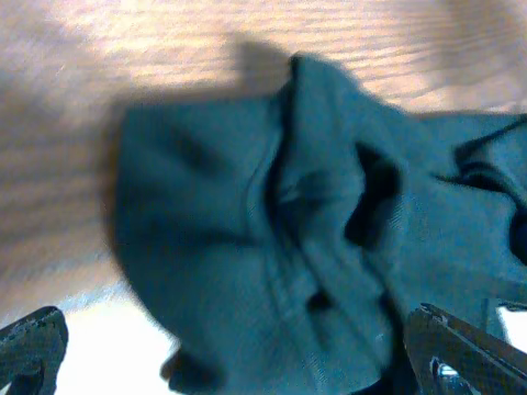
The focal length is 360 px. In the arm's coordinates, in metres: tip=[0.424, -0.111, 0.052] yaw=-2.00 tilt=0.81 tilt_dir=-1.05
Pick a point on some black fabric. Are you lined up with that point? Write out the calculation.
Black fabric: at (324, 212)
Where the gripper would land, going straight down: (166, 303)
Offset right in the picture ~ 0.057 m
Offset up in the picture ~ 0.037 m
Picture right, in the arm's axes = (cos(yaw), sin(yaw)) = (cos(-2.00), sin(-2.00)) = (-0.416, -0.909)
Picture up, in the arm's axes = (-sin(yaw), cos(yaw)) = (0.909, -0.416)
Move = offset right * picture right + offset up * picture up = 0.057 * (-0.416, -0.909) + 0.037 * (0.909, -0.416) = (0.010, -0.067) m
Target = tip + move = (0.424, -0.111) + (0.010, -0.067) = (0.434, -0.178) m
Length of the move = sqrt(0.010**2 + (-0.067)**2) = 0.068 m
Lined up (within 0.02 m)? 0.068 >= 0.02, so no
